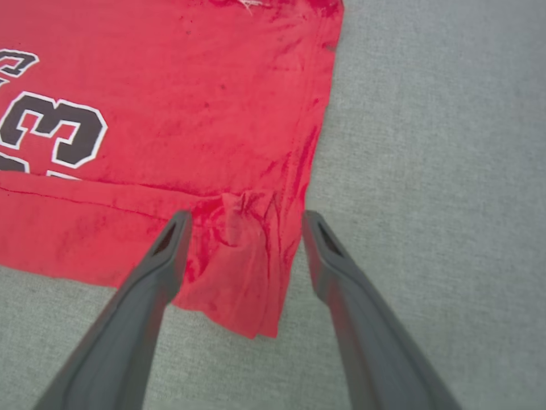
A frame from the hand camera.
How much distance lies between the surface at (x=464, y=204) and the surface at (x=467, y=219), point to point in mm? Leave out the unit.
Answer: 10
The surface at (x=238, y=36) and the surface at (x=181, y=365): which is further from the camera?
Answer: surface at (x=238, y=36)
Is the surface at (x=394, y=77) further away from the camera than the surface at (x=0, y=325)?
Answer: Yes.
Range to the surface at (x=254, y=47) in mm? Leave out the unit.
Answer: 210
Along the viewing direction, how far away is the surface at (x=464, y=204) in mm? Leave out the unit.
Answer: 189
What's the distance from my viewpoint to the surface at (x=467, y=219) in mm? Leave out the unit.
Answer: 186
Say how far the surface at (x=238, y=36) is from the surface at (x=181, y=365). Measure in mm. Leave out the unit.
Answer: 232
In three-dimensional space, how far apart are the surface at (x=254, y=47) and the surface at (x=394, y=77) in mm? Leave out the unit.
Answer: 107
